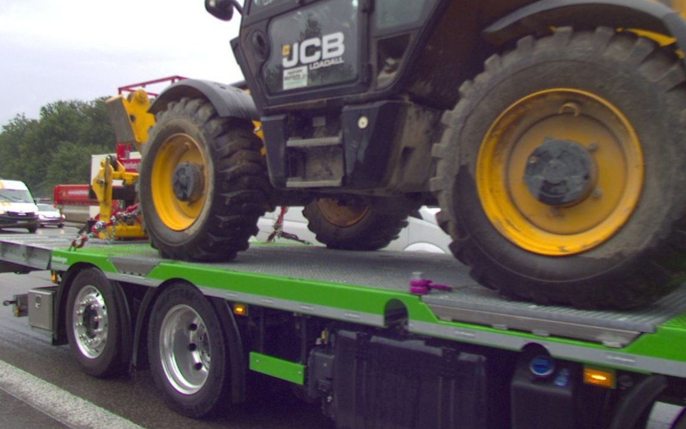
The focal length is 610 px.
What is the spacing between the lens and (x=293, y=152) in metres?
3.75

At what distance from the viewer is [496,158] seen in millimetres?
2920

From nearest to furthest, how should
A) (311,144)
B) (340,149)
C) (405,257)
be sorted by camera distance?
(340,149)
(311,144)
(405,257)

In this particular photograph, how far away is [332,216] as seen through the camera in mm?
6089

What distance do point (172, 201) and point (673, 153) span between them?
343cm

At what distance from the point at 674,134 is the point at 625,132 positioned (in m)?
0.18

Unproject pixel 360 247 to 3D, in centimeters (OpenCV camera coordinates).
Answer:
(16, 31, 593)

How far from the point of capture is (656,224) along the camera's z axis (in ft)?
8.03

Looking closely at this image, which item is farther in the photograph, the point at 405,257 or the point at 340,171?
the point at 405,257

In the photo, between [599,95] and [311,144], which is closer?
[599,95]

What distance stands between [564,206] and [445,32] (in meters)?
1.37

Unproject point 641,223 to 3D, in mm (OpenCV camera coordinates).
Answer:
(1158, 31, 2454)

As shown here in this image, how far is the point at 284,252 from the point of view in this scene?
16.5ft

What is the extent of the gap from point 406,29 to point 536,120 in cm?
85

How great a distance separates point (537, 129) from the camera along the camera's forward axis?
112 inches

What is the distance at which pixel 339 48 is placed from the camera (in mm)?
3299

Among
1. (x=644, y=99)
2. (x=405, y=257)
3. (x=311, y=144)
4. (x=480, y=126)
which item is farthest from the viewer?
(x=405, y=257)

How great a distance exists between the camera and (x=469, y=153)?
299 centimetres

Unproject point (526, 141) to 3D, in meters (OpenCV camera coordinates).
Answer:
(0.82, -0.32, 2.77)

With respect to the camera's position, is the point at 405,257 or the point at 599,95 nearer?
the point at 599,95

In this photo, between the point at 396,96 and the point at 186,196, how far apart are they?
1866 mm

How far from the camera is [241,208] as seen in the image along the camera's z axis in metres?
4.40

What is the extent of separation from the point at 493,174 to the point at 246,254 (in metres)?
2.42
